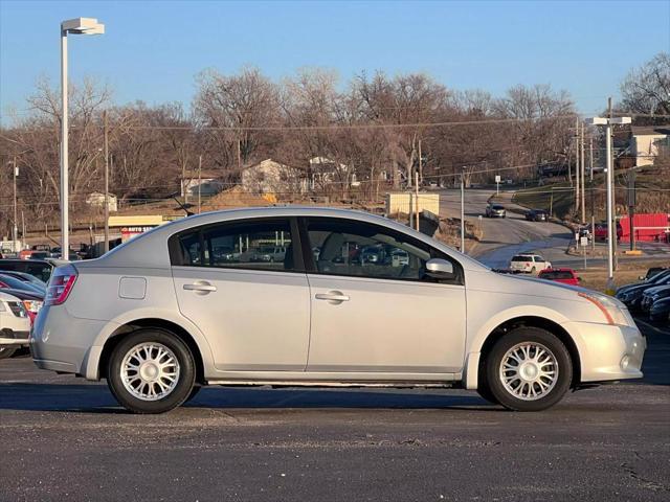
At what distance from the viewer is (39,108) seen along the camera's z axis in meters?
66.8

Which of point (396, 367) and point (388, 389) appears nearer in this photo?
point (396, 367)

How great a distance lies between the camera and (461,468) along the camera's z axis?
6.17 meters

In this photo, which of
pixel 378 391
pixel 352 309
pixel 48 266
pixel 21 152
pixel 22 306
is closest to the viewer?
pixel 352 309

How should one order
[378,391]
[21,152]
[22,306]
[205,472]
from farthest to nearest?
[21,152] > [22,306] > [378,391] > [205,472]

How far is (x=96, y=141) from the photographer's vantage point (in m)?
71.4

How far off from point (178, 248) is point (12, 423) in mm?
1916

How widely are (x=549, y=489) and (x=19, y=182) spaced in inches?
3028

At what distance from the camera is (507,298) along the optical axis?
8.18 metres

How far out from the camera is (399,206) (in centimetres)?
7550

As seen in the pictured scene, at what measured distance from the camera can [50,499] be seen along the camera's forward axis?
546 centimetres

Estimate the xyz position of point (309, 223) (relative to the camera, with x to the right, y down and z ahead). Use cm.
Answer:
(-22, -23, 830)

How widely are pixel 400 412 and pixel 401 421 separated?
0.55 meters

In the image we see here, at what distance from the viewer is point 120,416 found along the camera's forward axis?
8.12 metres

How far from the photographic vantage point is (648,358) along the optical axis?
15406mm

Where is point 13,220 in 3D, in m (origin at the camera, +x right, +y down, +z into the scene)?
(-24.63, -2.36, 75.75)

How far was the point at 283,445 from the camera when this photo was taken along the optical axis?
271 inches

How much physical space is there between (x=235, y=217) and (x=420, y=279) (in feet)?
5.37

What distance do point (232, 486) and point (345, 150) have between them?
73.9 metres

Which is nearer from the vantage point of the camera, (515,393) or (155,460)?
(155,460)

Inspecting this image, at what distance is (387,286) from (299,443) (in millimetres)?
1744

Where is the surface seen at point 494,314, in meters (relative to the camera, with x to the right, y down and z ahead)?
(1.31, 0.52, 8.14)

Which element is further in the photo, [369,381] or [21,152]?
[21,152]
